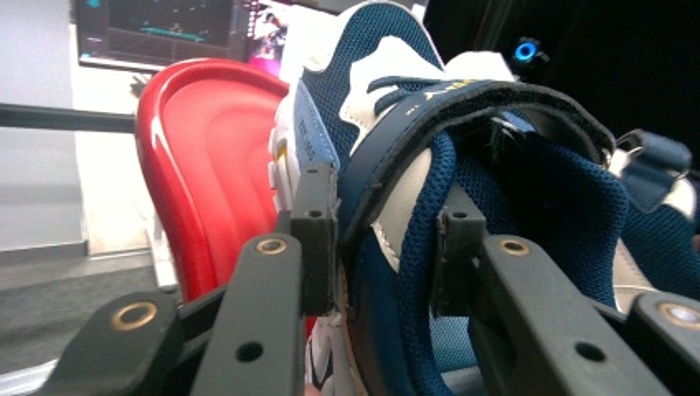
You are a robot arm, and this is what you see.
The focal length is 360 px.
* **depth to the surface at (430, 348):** 0.09 m
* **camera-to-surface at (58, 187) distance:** 1.32 m
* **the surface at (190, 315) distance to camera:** 0.07 m
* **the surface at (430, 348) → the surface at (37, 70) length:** 1.53 m
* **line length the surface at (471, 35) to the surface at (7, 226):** 1.84 m
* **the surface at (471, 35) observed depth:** 1.34 m
